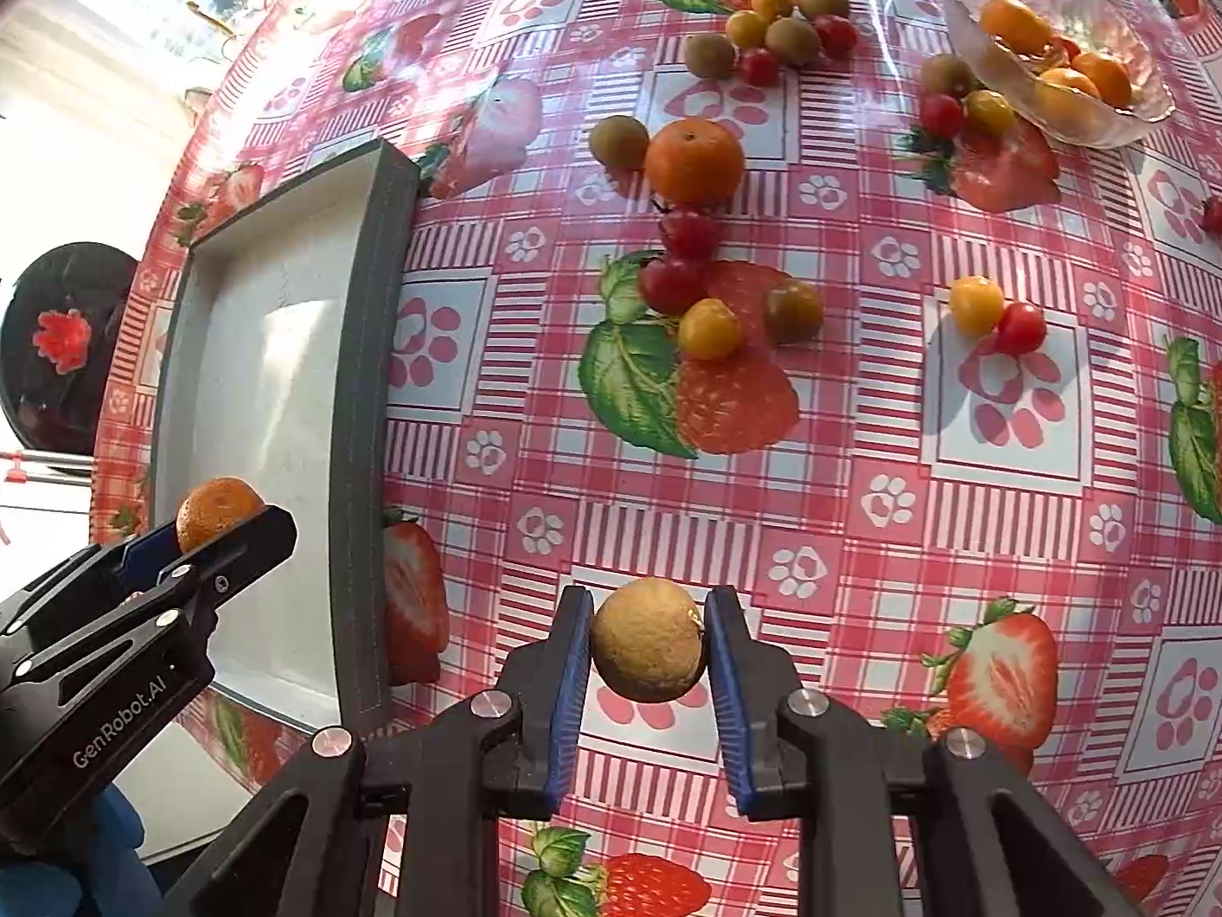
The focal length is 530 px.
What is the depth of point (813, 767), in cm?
6.4
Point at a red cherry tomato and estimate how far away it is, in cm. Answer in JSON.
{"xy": [1021, 330], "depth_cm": 15.2}
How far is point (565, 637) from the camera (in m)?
0.095
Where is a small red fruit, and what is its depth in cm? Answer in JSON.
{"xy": [757, 67], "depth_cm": 18.8}
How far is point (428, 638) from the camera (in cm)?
21.4
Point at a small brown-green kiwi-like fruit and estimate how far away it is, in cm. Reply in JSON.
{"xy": [647, 630], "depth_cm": 10.3}
